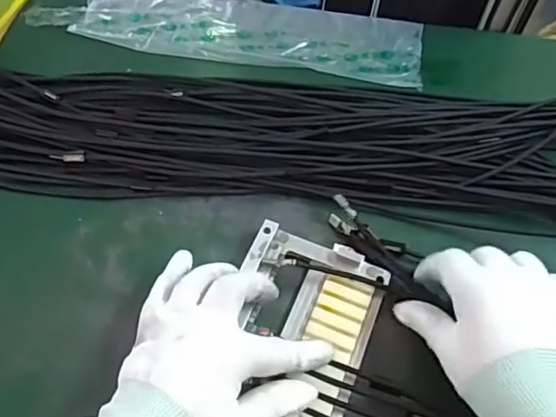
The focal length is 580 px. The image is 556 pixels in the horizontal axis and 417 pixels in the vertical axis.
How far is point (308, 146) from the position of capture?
488 mm

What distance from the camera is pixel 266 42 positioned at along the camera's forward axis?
1.887ft

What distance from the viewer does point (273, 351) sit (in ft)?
1.15

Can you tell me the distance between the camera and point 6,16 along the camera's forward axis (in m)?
0.56

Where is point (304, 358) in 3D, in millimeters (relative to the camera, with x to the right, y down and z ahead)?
(15, 93, 363)

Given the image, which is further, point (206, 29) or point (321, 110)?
point (206, 29)

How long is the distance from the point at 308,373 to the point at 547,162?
0.29 meters

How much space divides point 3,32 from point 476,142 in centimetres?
45.5

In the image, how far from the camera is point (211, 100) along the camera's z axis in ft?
1.69

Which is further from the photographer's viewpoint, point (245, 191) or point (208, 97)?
point (208, 97)

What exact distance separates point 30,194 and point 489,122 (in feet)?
1.26

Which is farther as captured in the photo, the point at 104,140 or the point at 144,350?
the point at 104,140

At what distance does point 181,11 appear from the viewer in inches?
23.52

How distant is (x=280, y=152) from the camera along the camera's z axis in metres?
0.48

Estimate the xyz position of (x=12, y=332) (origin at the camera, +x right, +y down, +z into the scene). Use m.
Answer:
(-0.186, 0.087, 0.386)

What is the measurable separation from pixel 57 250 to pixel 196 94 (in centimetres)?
18.9

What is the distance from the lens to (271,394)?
0.34m

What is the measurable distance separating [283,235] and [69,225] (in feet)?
0.55

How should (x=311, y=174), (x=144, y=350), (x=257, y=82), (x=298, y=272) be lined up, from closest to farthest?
1. (x=144, y=350)
2. (x=298, y=272)
3. (x=311, y=174)
4. (x=257, y=82)

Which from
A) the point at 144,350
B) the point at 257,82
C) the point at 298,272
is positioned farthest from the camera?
the point at 257,82

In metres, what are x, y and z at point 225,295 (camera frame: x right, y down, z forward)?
(-0.034, 0.055, 0.363)

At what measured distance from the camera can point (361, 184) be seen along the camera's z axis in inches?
18.52

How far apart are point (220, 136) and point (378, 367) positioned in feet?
0.74
